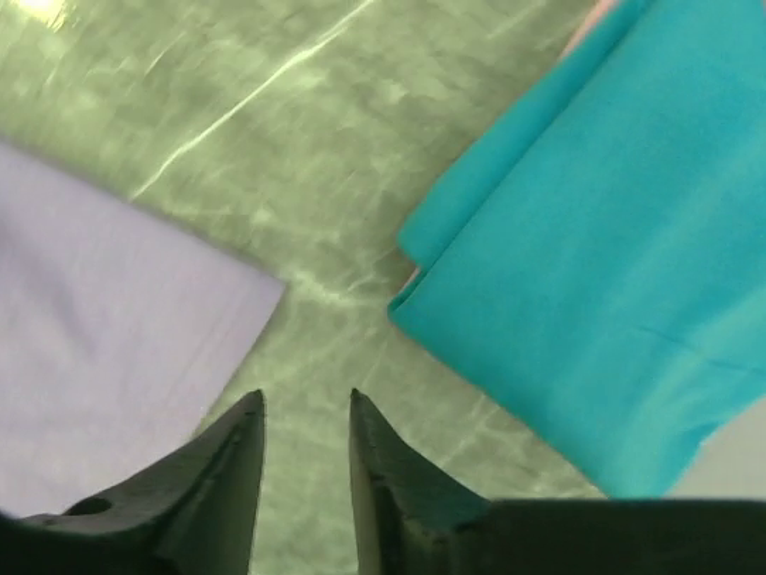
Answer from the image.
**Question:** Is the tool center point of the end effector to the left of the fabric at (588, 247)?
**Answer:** yep

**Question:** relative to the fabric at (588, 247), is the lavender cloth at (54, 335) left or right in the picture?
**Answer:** left

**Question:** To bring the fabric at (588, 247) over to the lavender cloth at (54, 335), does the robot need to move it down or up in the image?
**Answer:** down

